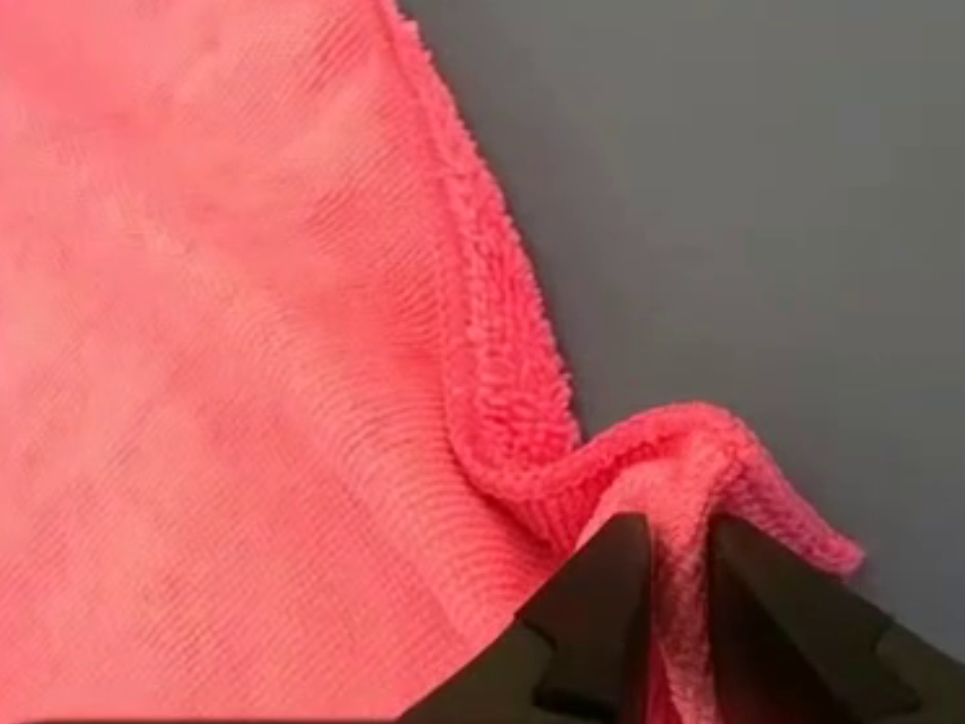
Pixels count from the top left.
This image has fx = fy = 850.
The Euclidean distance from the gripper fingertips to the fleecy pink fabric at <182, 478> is 10.9cm.
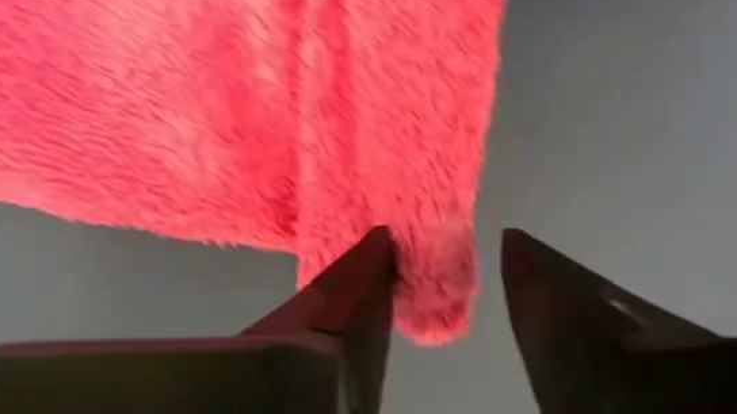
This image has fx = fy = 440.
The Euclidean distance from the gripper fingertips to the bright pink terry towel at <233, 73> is 7.1cm.
